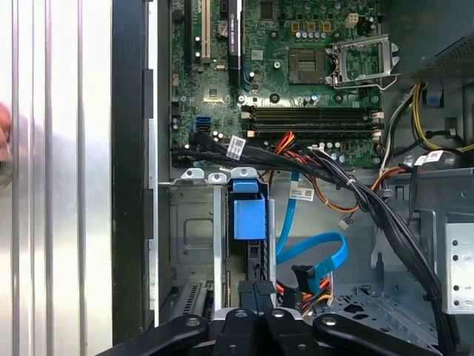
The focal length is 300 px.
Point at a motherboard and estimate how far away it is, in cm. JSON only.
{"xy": [296, 82], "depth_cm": 33.9}
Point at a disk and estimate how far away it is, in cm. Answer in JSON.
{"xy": [249, 216], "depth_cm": 19.6}
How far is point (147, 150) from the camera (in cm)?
18.4
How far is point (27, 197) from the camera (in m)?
0.351
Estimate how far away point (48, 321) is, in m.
0.349
